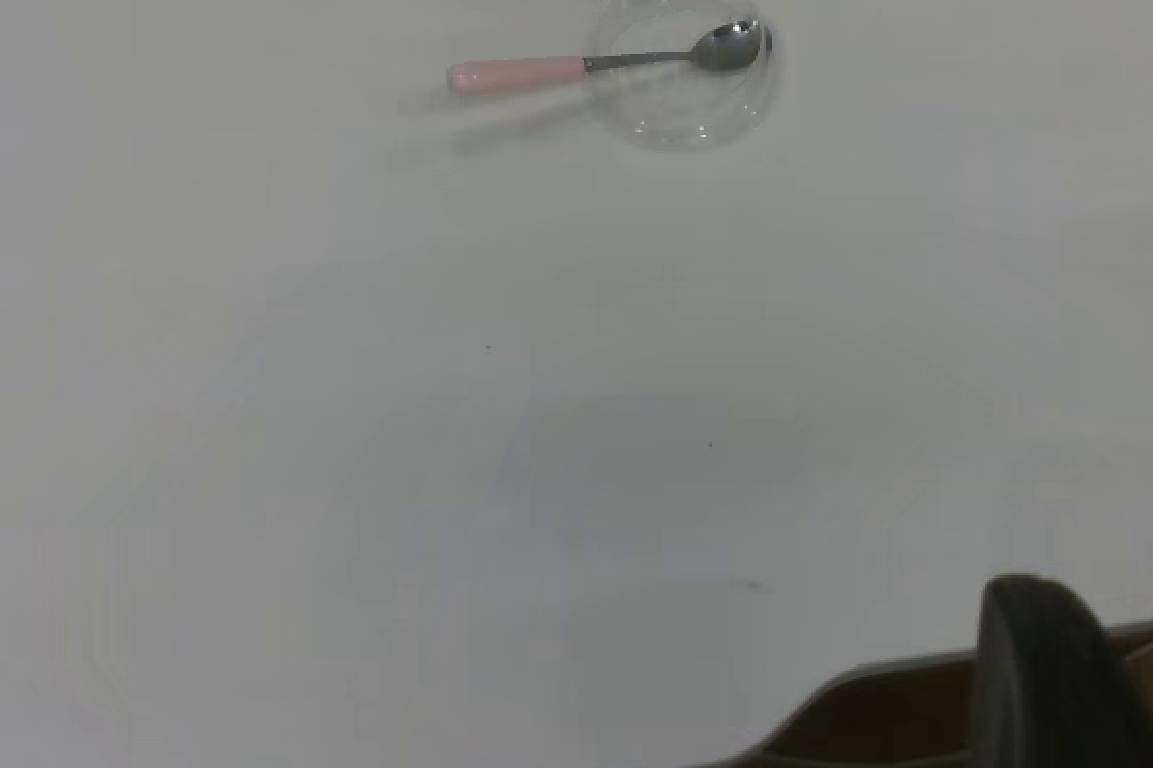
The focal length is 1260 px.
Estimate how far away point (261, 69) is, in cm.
58.8
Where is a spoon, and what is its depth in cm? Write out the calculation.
Location: (729, 50)
Endpoints: (451, 90), (762, 42)
Span in pixels = sqrt((762 - 451)^2 + (90 - 42)^2) = 315 px
Real span ≈ 14.2 cm
Distance from the camera = focal length * real span / span in pixels = 1260 * 14.2 / 315 = 56.8 cm
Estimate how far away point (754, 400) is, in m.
0.509
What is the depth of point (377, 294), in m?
0.536
